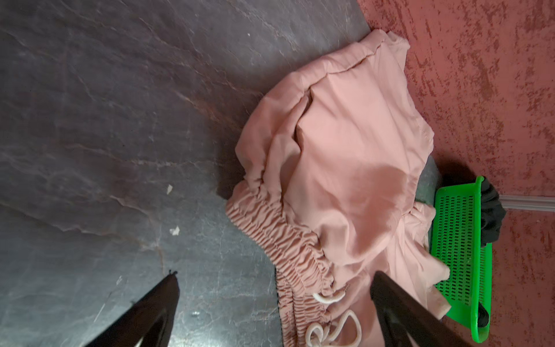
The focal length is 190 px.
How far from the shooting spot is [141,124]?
0.432 ft

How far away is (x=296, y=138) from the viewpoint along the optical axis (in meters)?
0.177

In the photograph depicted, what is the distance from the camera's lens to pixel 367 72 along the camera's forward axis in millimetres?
257

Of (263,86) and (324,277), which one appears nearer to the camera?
(324,277)

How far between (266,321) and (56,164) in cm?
20.0

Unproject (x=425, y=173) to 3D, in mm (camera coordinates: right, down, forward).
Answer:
(405, 2, 527)

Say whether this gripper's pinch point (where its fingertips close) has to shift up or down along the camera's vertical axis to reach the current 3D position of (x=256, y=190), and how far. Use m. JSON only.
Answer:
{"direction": "up", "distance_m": 0.038}

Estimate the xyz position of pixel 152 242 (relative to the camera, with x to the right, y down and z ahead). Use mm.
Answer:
(-85, 45, 134)

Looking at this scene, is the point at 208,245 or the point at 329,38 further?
the point at 329,38

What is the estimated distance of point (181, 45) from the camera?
0.149 m

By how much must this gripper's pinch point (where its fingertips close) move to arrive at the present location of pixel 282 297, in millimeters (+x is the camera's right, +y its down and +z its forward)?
(8, 69, 107)

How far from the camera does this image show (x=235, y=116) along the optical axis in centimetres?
17.6

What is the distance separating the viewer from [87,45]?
0.116 meters

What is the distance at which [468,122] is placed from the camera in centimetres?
47.2

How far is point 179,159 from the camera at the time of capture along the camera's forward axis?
0.147m

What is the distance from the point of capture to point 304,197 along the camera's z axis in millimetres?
155

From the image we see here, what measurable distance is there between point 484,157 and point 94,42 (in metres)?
0.818

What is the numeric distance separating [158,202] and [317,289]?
5.79 inches

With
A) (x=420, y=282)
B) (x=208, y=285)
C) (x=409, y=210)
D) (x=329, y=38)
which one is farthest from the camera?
(x=420, y=282)

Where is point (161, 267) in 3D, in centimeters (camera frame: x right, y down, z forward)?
(-8.0, 6.3, 13.8)

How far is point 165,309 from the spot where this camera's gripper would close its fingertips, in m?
0.048

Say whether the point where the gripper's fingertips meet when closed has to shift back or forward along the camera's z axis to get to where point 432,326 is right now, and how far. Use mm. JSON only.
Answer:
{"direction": "back", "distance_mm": 31}

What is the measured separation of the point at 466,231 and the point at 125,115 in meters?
0.698

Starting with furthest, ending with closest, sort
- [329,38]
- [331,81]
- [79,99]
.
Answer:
[329,38] > [331,81] > [79,99]

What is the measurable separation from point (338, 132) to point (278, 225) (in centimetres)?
12.1

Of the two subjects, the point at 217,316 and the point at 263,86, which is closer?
the point at 217,316

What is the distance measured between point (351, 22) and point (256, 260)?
1.145 ft
